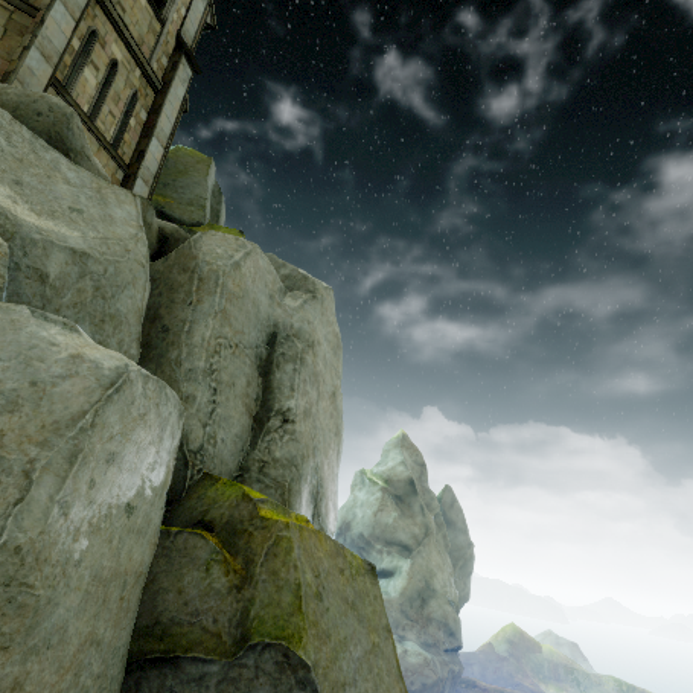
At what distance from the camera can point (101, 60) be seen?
1482 centimetres

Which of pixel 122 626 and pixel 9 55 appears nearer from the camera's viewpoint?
pixel 122 626

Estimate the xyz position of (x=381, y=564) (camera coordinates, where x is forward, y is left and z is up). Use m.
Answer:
(53.56, -3.99, -24.93)

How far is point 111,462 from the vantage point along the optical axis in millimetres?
5132

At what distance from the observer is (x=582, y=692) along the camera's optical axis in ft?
200

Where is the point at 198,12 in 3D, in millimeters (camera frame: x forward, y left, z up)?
(19548, 5624, 12561)

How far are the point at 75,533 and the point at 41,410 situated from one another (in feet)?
4.09

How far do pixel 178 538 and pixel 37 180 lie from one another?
6.70m

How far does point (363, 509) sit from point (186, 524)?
5300 cm

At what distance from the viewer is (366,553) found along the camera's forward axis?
55.6m

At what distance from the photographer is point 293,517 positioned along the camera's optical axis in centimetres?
950

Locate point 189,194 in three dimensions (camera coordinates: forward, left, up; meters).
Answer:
(20.45, 6.42, 6.12)

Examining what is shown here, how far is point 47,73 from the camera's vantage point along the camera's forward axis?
490 inches

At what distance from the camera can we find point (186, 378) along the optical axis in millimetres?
10487

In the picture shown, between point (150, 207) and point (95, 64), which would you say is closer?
point (150, 207)

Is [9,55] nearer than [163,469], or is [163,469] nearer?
[163,469]

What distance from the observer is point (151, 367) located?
34.8 feet

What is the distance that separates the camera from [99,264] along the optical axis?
856 cm

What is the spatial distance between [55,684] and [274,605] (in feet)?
10.8

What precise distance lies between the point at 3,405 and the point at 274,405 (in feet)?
26.3

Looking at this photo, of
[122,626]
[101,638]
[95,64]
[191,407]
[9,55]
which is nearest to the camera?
[101,638]

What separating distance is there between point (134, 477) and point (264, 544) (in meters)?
3.15

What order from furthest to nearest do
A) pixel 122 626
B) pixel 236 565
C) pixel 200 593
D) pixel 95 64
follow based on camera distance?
pixel 95 64 > pixel 236 565 > pixel 200 593 > pixel 122 626
